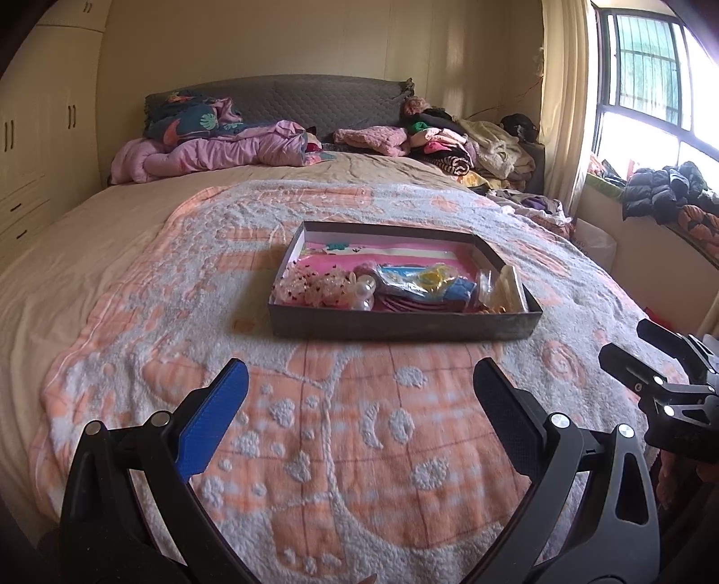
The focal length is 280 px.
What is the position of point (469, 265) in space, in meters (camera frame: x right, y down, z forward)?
(0.181, -0.034, 0.425)

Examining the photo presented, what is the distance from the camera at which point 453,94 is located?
1.947 metres

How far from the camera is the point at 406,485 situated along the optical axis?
15.3 centimetres

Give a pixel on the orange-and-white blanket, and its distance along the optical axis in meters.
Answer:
[359, 472], 0.161 meters

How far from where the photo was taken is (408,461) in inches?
6.65

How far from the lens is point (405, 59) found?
1729 mm

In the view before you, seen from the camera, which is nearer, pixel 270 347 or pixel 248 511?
pixel 248 511

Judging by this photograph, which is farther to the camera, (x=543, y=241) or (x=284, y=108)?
(x=284, y=108)

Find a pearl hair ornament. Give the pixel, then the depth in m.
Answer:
(362, 287), 0.276 m

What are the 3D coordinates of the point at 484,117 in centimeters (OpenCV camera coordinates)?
(111.4, -148.9, 193.1)

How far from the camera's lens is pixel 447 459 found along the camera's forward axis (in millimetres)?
169

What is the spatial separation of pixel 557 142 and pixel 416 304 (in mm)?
1893

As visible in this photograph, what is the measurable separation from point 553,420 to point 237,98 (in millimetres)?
2271

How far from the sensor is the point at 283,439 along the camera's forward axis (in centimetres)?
17.5

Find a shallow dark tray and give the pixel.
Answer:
(404, 324)

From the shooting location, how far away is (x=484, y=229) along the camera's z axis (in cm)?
60.6

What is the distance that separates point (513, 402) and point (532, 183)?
79.92 inches

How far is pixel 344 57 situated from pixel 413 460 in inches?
97.45

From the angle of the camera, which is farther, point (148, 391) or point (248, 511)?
point (148, 391)

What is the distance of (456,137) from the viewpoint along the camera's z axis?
59.94 inches
